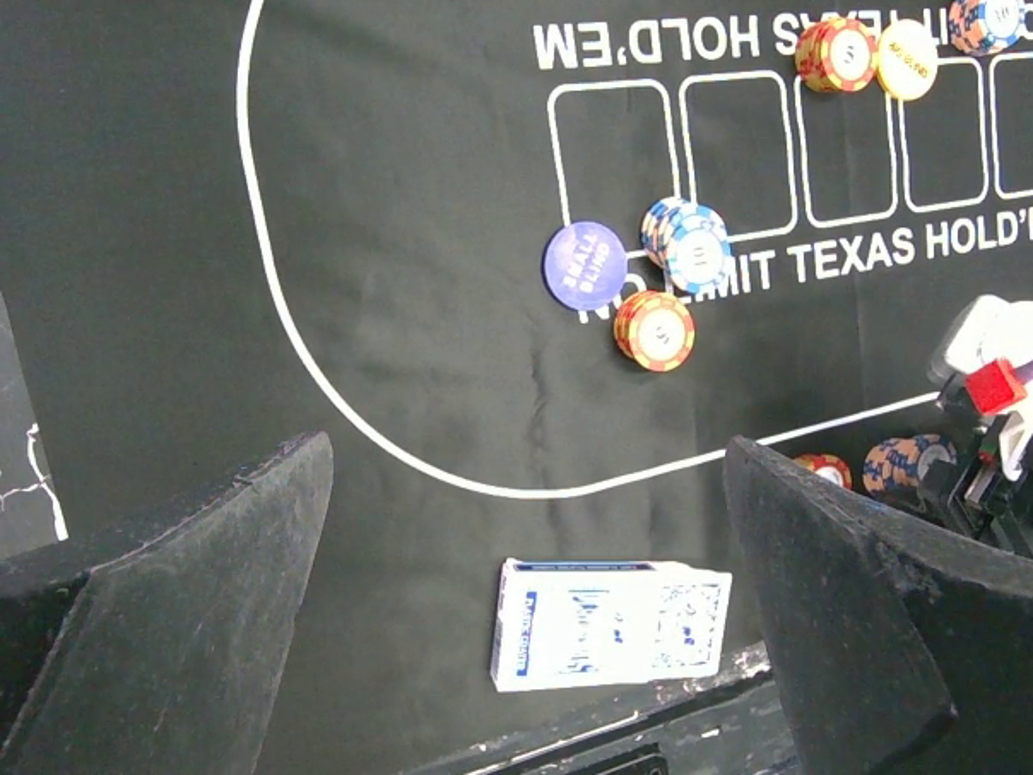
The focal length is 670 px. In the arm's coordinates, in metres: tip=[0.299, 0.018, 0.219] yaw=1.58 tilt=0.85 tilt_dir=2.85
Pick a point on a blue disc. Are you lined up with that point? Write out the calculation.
Blue disc: pixel (584, 257)
Spot straight below the gripper: (401, 375)
Error right in the picture ≈ 0.097 m
Error up in the picture ≈ 0.062 m
Picture right, in the arm's axes = (cos(yaw), sin(yaw)) = (cos(1.58), sin(1.58)) = (-0.009, 1.000)
Picture up, in the arm's axes = (-sin(yaw), cos(yaw)) = (-1.000, -0.009)
Move = error right * picture right + error up * picture up = 0.097 * (-0.009, 1.000) + 0.062 * (-1.000, -0.009) = (-0.063, 0.096) m
New position = tip + move = (0.299, 0.018) + (-0.063, 0.096) = (0.236, 0.114) m
Distance to move = sqrt((-0.063)^2 + 0.096^2) = 0.115 m
Lined up (within 0.02 m)? 0.115 >= 0.02, so no
